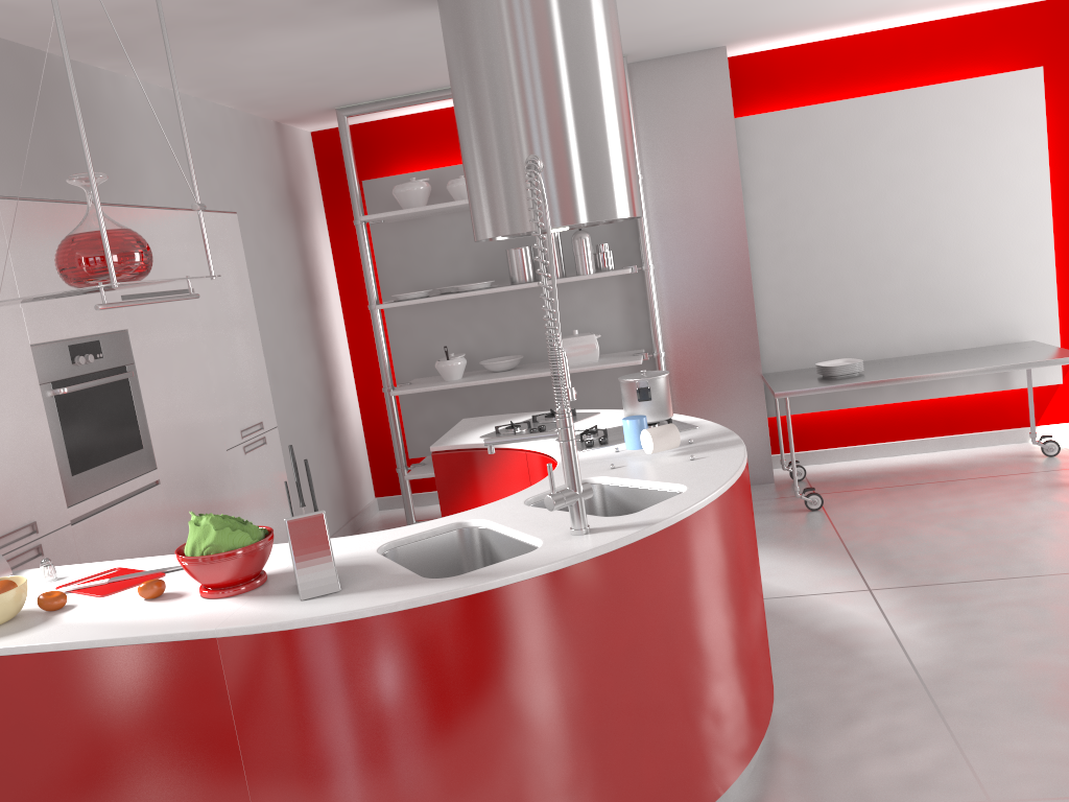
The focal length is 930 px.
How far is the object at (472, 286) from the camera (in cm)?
538.6
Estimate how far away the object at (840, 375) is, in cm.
515.6
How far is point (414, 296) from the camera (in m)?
5.457
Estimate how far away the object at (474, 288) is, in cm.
538.8
